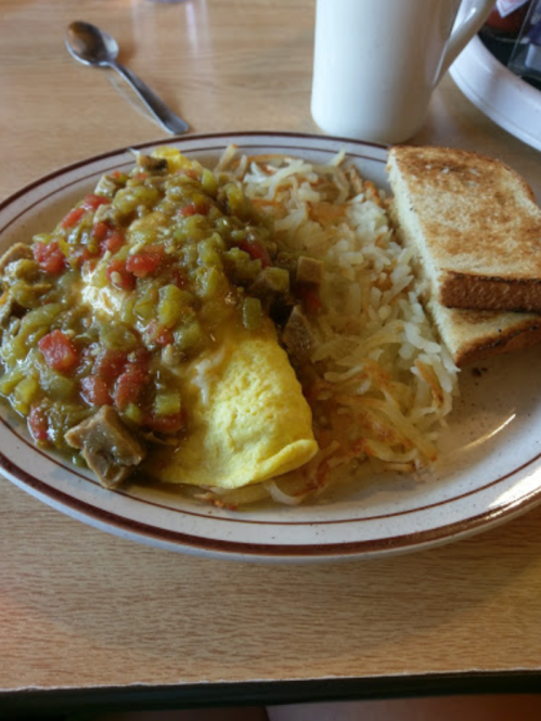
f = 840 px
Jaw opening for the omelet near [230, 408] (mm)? The omelet near [230, 408]: about 82 mm.
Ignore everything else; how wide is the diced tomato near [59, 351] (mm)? 20 mm wide.
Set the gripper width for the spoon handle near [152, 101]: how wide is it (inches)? Somewhere near 0.4 in.
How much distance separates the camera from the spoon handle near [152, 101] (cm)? That's 61.6 cm.
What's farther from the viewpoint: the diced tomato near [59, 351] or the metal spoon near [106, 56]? I think the metal spoon.
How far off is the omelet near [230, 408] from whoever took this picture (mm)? That's 376 mm.
